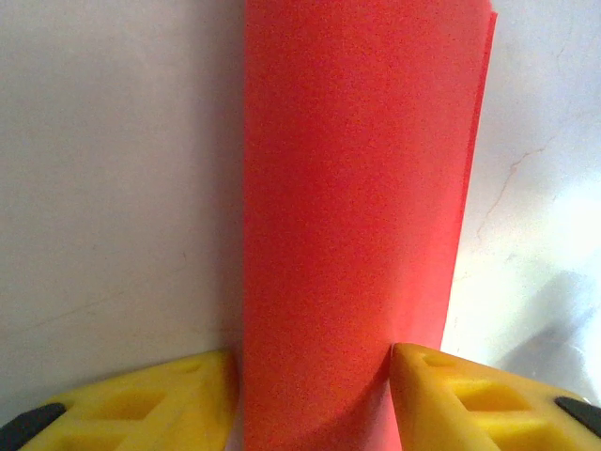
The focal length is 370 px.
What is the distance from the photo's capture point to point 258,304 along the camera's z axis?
8.3 cm

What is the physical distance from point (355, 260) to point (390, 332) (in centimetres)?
2.7

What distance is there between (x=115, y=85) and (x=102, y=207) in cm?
2.2

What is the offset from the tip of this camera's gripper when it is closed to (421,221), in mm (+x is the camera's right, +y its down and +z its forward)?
(33, -36, 14)

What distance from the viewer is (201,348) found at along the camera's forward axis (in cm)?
8.8

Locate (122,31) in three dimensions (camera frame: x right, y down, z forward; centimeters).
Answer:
(-3.1, -3.4, 6.3)

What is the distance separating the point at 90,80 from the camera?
6.3 centimetres

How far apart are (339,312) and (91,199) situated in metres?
0.058

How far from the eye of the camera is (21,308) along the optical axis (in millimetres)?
66

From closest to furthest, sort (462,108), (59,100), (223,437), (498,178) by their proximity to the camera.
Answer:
(59,100), (223,437), (462,108), (498,178)

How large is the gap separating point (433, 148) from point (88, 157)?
8.5 centimetres

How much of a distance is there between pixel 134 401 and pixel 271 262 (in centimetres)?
3.8

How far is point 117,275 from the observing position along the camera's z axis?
0.073 m

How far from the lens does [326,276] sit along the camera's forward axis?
85 millimetres

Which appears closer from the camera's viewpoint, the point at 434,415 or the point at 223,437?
the point at 434,415

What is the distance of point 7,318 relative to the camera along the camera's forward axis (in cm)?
6.5

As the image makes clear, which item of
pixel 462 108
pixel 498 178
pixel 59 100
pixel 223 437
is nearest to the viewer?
pixel 59 100

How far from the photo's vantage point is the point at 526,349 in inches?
7.53

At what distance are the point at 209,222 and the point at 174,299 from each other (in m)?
0.019

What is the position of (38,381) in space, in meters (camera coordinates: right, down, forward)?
(-0.051, 0.030, 0.070)

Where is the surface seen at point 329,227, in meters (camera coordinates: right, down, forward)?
(0.006, 0.001, 0.082)

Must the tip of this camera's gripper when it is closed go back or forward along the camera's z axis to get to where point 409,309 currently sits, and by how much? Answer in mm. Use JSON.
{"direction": "forward", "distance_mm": 19}

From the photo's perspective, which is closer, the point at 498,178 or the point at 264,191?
the point at 264,191

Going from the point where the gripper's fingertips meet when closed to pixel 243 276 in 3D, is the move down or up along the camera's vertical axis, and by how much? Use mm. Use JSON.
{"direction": "up", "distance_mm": 23}

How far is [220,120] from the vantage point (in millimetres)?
76

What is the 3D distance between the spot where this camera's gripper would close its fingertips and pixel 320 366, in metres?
0.006

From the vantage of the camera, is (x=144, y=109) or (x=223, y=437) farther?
(x=223, y=437)
